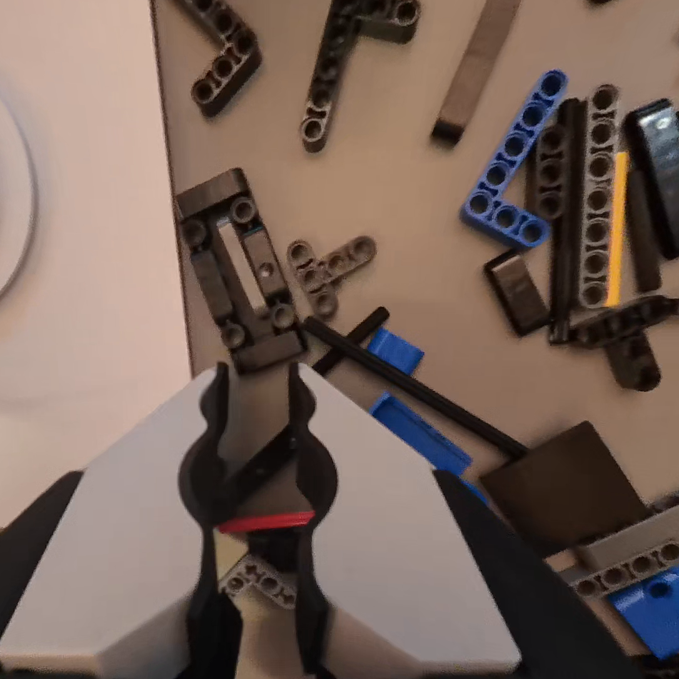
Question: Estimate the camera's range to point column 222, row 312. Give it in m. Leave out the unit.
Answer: 0.149

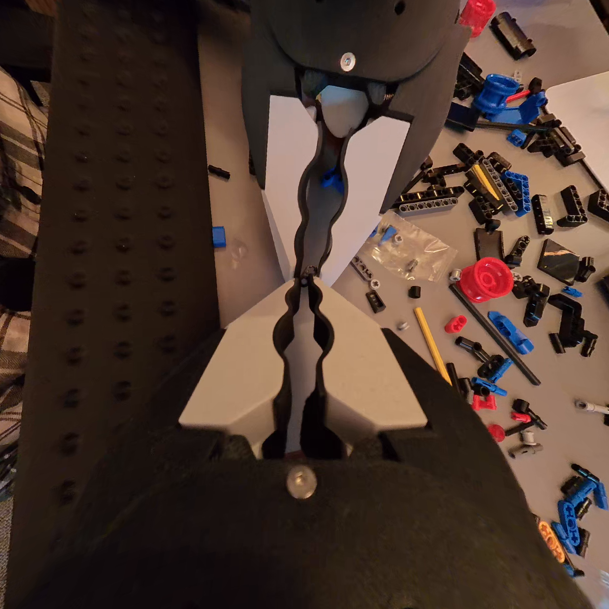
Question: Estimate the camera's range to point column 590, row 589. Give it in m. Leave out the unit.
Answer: 0.160

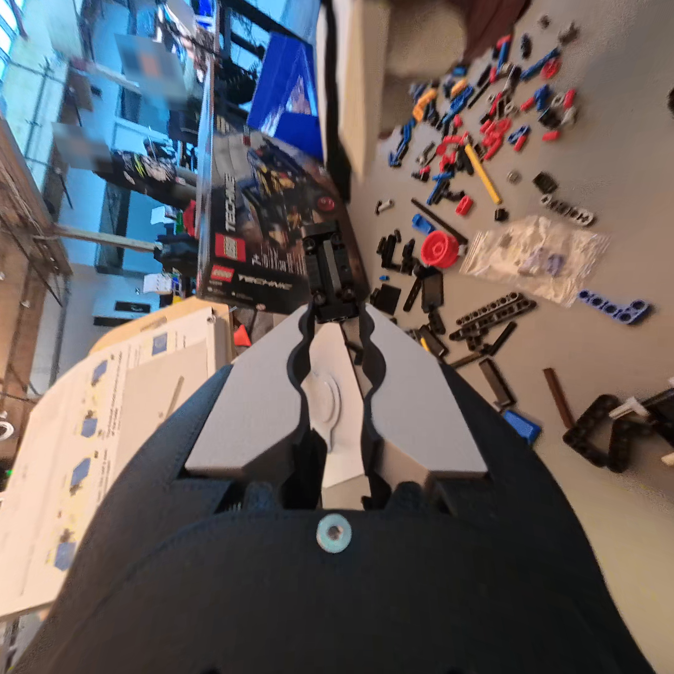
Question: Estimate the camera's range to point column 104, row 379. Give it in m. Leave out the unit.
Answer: 0.382

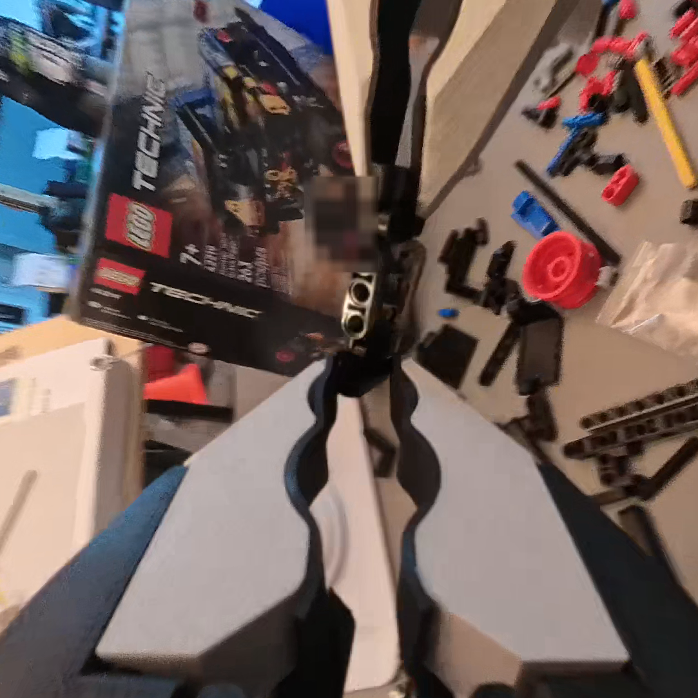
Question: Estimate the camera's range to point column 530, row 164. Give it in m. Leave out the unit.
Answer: 0.294

